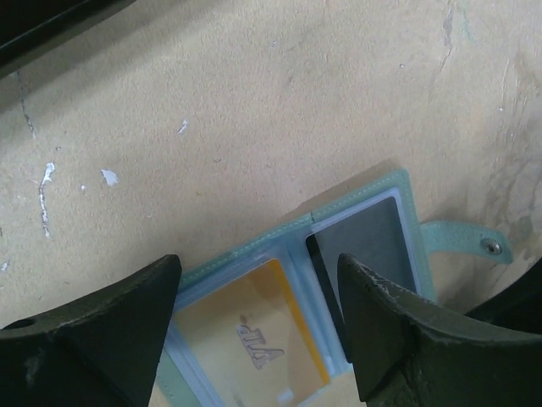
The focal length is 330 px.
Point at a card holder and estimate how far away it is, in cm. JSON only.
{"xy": [257, 338], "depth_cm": 17.1}
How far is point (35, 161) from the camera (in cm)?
12.6
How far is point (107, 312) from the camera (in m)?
0.082
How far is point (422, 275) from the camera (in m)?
0.202
